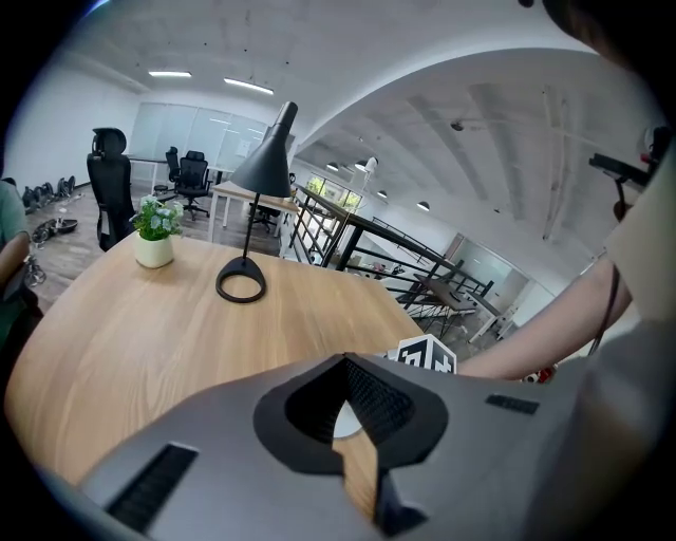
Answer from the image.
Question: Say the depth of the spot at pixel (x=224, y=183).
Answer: 1.65 metres

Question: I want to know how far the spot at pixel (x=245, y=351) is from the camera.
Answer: 0.27 metres

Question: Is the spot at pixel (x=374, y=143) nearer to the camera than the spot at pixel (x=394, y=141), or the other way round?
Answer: the spot at pixel (x=394, y=141)

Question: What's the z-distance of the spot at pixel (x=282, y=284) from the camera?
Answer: 0.51 metres

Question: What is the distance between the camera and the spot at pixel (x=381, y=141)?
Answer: 3.75 metres

